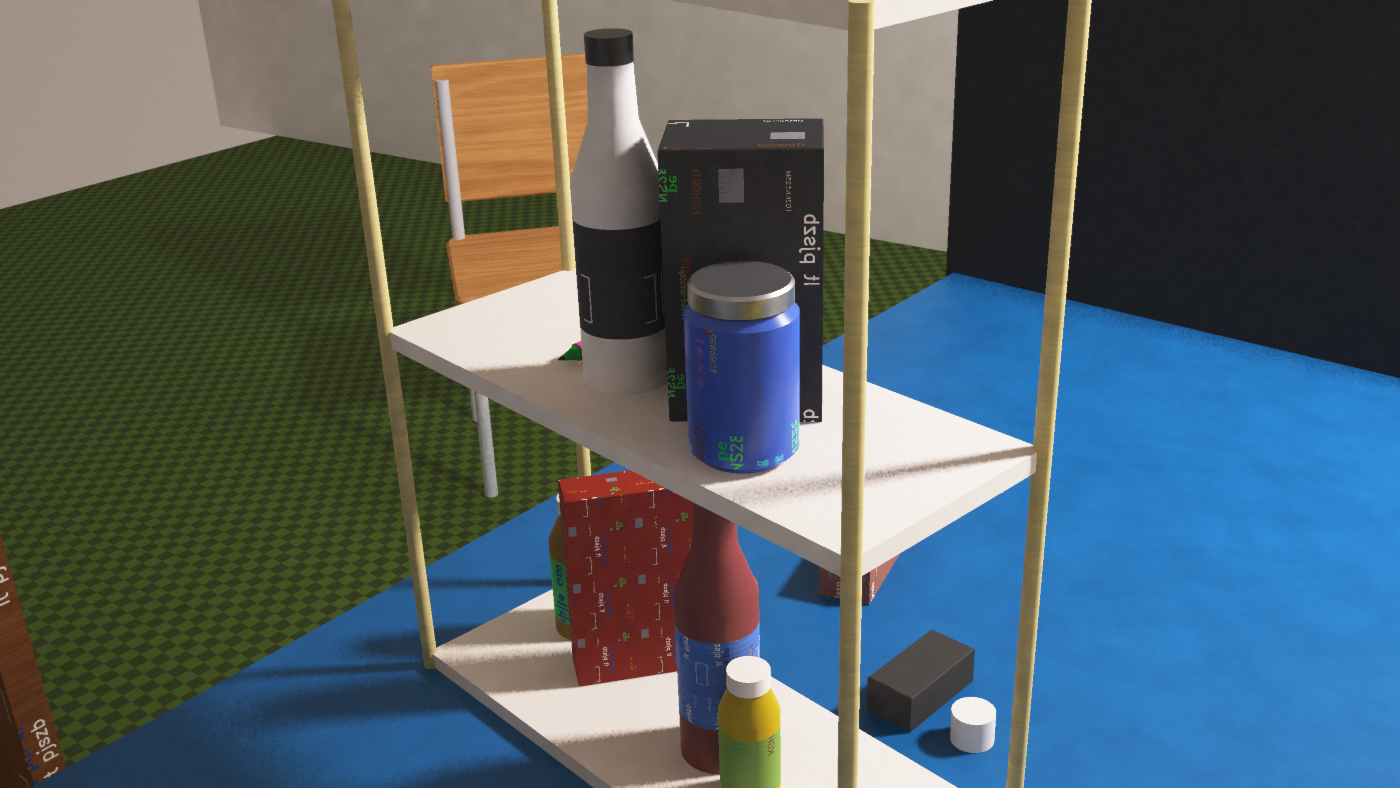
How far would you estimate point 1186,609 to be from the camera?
4.033 ft

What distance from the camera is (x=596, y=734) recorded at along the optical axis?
108.1cm

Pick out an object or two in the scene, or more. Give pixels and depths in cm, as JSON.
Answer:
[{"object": "block", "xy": [920, 680], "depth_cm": 109.9}, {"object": "box", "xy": [622, 573], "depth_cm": 109.8}]

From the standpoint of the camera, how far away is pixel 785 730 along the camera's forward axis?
42.46 inches

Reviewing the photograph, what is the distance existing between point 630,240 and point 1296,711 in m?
0.642

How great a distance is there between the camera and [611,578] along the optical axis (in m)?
1.098

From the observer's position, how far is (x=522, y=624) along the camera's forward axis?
3.986ft

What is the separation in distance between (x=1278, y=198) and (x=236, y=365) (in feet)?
9.351

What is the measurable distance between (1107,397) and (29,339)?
10.912 ft

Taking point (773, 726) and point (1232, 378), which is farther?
point (1232, 378)

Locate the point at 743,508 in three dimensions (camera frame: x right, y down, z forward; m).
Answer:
(0.025, 0.065, 0.808)

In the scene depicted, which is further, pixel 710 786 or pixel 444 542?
pixel 444 542

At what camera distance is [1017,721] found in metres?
0.942

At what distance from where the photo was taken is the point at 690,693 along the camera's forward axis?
3.329ft

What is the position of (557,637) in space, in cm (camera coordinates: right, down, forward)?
(-11.9, 20.4, 119.6)

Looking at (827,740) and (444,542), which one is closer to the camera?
(827,740)

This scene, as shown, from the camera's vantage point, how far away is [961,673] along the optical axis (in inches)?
44.42

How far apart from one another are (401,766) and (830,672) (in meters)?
0.347
